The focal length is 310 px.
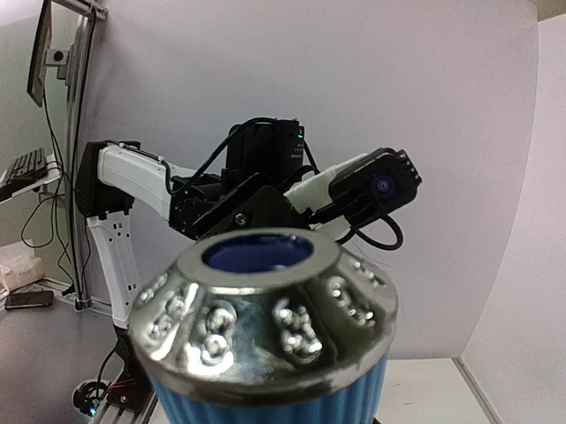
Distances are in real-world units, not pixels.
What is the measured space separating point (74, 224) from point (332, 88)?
65.5 cm

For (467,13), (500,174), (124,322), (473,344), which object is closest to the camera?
(124,322)

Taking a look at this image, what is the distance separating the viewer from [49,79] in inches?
24.92

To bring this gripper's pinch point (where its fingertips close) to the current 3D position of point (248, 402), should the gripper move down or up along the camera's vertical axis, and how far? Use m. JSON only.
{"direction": "up", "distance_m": 0.023}

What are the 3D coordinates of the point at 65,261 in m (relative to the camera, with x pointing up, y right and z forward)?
(-0.135, -0.579, 0.694)

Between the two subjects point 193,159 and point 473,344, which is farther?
point 473,344

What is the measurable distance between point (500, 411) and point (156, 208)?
2.677ft

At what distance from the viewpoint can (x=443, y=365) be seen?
648 millimetres

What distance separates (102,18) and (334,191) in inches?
26.93

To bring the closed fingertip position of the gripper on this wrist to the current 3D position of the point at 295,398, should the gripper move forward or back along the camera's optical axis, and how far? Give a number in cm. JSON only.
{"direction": "back", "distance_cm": 5.4}

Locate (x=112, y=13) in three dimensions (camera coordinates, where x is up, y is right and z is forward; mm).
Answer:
(451, -371, 520)

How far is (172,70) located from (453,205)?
0.67m

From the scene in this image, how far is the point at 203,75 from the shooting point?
554 millimetres

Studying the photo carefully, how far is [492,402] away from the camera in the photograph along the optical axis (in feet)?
1.66

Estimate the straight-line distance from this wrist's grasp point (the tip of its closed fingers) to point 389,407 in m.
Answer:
0.60

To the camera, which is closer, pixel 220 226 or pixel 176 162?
pixel 220 226

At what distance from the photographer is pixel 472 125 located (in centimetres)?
55.2

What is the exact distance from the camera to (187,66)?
21.68 inches

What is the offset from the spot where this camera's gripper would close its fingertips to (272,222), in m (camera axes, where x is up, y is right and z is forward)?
(0.046, -0.004, 0.072)

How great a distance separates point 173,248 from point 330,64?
51.1 centimetres

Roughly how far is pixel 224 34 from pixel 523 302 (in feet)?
2.85

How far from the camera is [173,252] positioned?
2.149 feet

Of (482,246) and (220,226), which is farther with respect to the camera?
(482,246)

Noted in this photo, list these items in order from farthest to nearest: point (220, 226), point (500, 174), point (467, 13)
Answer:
point (500, 174) > point (467, 13) > point (220, 226)

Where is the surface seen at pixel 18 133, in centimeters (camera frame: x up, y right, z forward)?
(25.6, -83.8, 71.8)

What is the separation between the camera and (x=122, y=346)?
1.536 ft

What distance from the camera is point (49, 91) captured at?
64.9 centimetres
